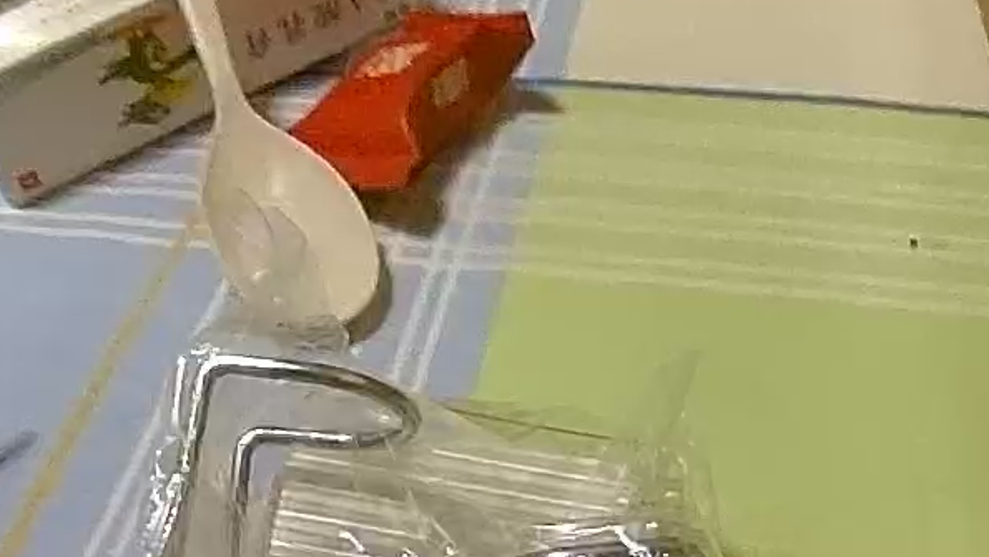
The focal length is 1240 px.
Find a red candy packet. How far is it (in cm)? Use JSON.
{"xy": [414, 88], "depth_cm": 26.8}
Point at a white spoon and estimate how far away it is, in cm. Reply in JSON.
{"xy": [285, 225], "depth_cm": 26.0}
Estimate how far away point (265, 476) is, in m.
0.136
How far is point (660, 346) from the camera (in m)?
0.234
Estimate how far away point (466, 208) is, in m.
0.271
